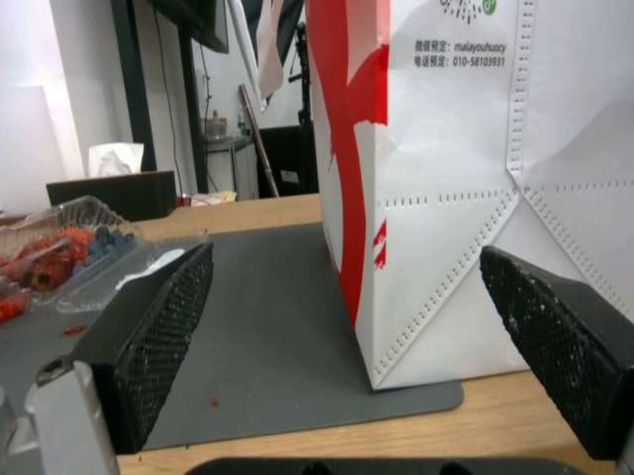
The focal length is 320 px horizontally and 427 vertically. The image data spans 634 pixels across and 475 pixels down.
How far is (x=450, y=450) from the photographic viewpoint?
0.183m

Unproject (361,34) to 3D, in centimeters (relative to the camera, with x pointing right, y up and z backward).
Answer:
(2.6, 9.1, -19.1)

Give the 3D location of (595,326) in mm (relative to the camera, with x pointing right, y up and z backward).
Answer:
(68, -16, -78)

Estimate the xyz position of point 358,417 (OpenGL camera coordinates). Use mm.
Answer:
(26, -89, -210)

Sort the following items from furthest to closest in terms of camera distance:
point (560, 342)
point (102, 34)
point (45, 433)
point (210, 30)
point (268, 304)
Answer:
point (210, 30) → point (102, 34) → point (268, 304) → point (560, 342) → point (45, 433)

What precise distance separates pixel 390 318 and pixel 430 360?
0.040 m

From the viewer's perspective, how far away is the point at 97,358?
0.070 metres

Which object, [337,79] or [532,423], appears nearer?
[532,423]

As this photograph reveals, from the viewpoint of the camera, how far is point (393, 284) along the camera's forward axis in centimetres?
20.7

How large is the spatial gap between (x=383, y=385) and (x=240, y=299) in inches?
7.91

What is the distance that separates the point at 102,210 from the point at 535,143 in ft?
1.876

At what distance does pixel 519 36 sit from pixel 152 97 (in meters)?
1.114

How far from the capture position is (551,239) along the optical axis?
0.687 feet

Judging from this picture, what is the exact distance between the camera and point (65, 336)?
0.328m

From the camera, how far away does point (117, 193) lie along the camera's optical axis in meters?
0.706

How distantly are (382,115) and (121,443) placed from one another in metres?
0.163

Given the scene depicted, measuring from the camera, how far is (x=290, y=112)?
8.800 ft

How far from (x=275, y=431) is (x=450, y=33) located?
211 mm

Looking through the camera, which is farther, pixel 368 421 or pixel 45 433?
pixel 368 421

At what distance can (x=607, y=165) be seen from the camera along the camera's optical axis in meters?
0.203

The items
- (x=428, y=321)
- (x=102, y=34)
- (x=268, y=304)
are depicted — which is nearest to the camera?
(x=428, y=321)

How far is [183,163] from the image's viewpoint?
1.326 metres

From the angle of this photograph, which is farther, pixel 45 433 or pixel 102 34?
pixel 102 34
